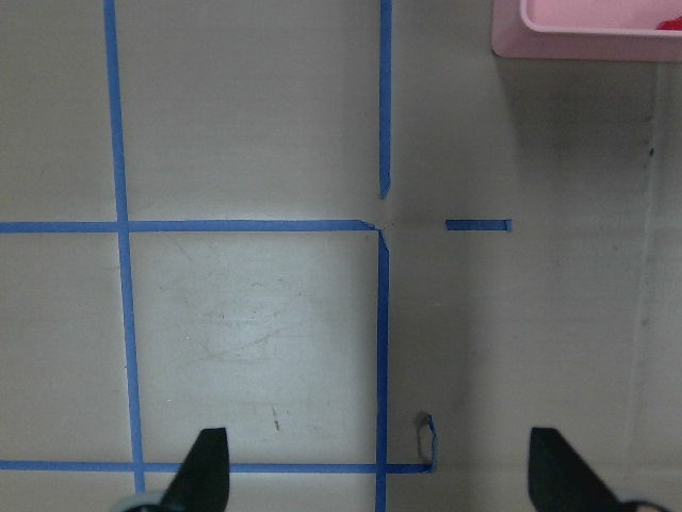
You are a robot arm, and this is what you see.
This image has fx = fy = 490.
(1) Find the depth of the spot at column 577, row 371. (Unit: inches)
Solution: About 18.5 inches.
(2) Depth to the spot at column 254, row 84, please. (Unit: inches)
Solution: About 17.2 inches.
(3) what depth is the spot at column 96, row 131 at
(Unit: inches)
Solution: About 17.5 inches.
(4) Is the gap between the camera and the spot at column 394, row 50 smaller than 30 inches? Answer yes or no.
Solution: Yes.
(5) Estimate the camera's range to the spot at column 245, row 205. (Unit: inches)
Solution: About 17.8 inches.
